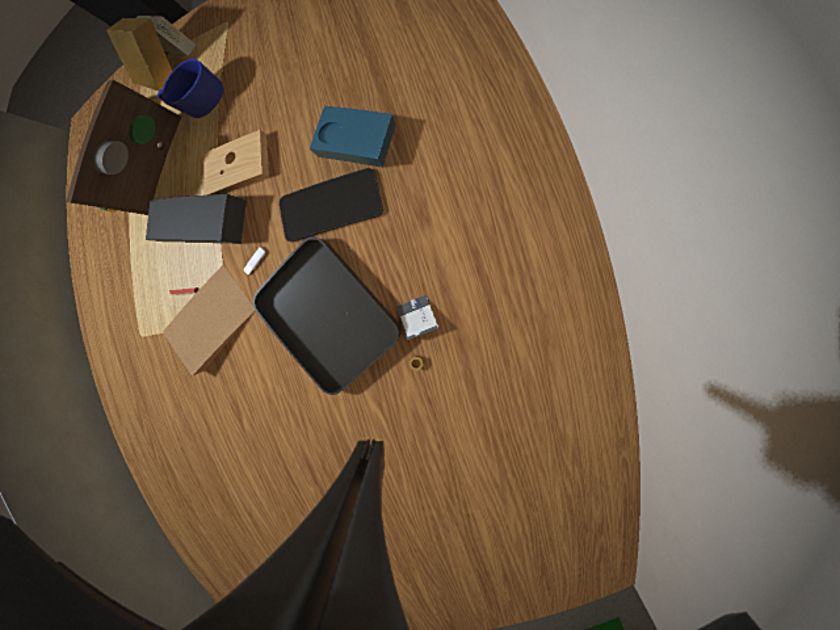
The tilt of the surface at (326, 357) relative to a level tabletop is 0°.
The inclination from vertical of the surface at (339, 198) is 90°.
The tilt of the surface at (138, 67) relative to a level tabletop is 65°.
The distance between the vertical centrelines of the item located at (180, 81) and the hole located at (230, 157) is 19 cm.
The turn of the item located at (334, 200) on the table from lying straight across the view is 13°.
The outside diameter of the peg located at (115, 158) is 5 cm.
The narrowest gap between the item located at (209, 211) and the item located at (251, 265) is 3 cm.
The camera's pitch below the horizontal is 83°.
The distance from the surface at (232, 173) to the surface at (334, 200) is 18 cm.
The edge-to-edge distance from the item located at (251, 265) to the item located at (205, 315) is 3 cm.
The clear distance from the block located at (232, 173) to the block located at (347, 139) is 9 cm.
